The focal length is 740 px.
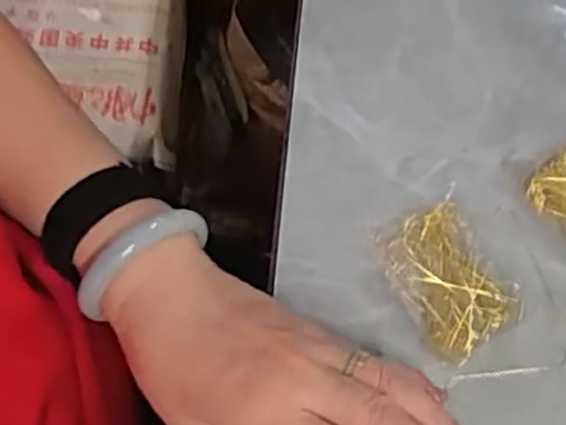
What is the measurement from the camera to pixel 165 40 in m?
0.74

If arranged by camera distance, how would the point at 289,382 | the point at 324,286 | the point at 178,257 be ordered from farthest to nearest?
the point at 324,286 > the point at 178,257 > the point at 289,382

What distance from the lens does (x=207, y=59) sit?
0.85 meters

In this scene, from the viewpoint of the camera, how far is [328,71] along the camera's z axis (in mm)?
406

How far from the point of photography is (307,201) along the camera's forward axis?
0.38 m

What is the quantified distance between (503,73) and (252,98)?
0.40 meters

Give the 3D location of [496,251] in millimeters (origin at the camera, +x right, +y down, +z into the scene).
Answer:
(109, 20, 377)

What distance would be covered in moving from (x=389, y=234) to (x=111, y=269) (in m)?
0.14

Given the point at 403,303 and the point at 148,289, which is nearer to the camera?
the point at 148,289

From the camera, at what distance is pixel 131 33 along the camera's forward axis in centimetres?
73.2

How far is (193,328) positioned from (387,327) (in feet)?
0.34

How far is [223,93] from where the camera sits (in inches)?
31.28

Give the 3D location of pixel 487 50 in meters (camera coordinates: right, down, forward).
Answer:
(0.114, -0.091, 0.411)

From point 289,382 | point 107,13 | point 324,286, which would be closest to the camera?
point 289,382

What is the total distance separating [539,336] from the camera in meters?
0.36

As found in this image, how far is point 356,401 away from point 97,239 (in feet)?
0.44

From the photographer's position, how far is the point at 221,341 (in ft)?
1.01

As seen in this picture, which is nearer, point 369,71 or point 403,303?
point 403,303

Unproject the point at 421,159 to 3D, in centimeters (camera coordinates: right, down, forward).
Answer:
(7.3, -2.8, 39.1)

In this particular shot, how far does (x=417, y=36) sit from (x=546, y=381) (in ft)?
0.65

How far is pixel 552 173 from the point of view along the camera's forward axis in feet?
1.23

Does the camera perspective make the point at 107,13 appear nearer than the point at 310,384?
No

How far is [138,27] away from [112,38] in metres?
0.03
